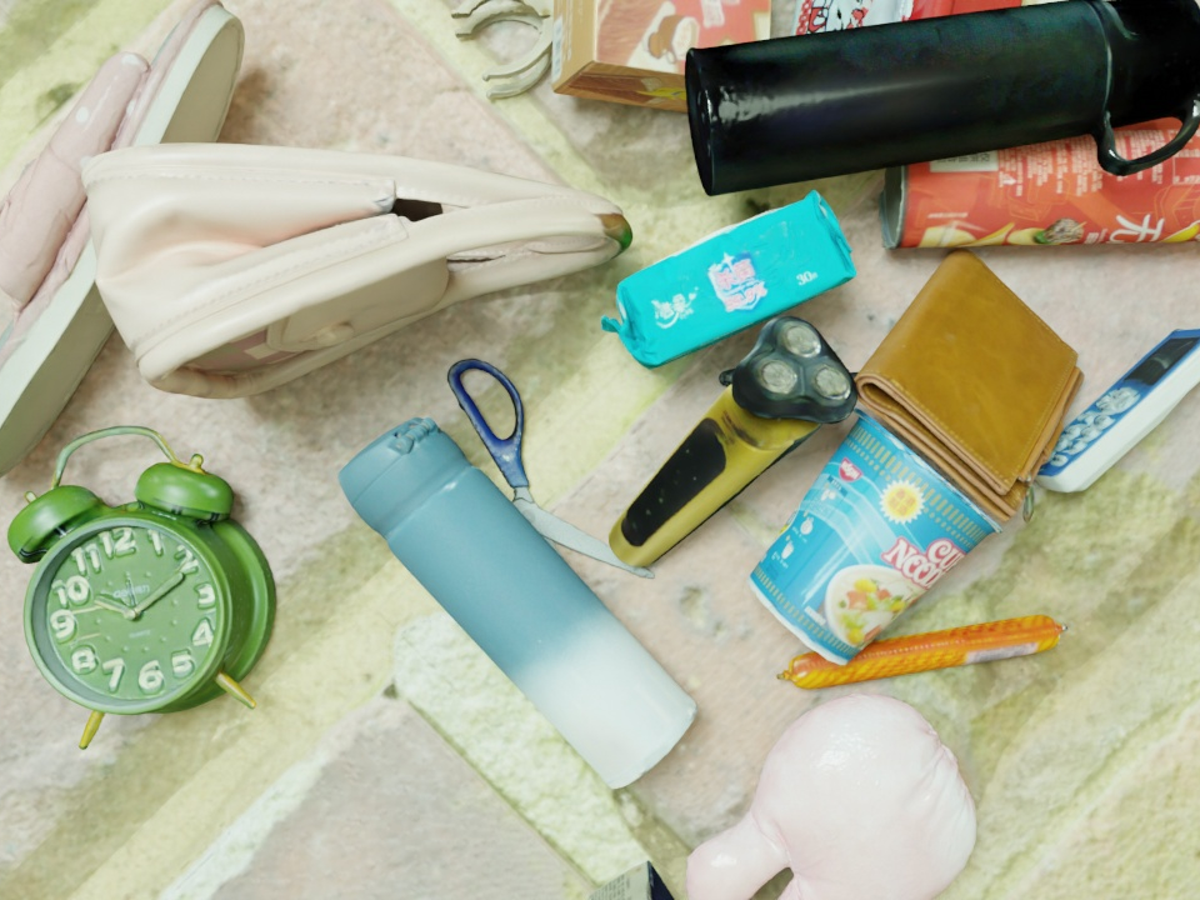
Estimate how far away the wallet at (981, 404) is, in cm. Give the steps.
Edges: (898, 319), (1052, 448)
True size parallel to the image plane ≈ 10.5 cm
Size in pixels = √((1052 − 898)² + (448 − 319)²) = 201 px
Focal length ≈ 1150 px
Distance = focal length × true size ÷ size in pixels = 1150 × 10.5 ÷ 201 = 60.1 cm
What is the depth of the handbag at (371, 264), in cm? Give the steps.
Edges: (90, 243), (628, 243)
True size parallel to the image plane ≈ 25.9 cm
Size in pixels = 628 − 90 = 538 px
Distance = focal length × true size ÷ size in pixels = 1150 × 25.9 ÷ 538 = 55.4 cm
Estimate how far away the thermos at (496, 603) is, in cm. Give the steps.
Edges: (372, 441), (664, 757)
True size parallel to the image plane ≈ 22.6 cm
Size in pixels = √((664 − 372)² + (757 − 441)²) = 430 px
Distance = focal length × true size ÷ size in pixels = 1150 × 22.6 ÷ 430 = 60.4 cm
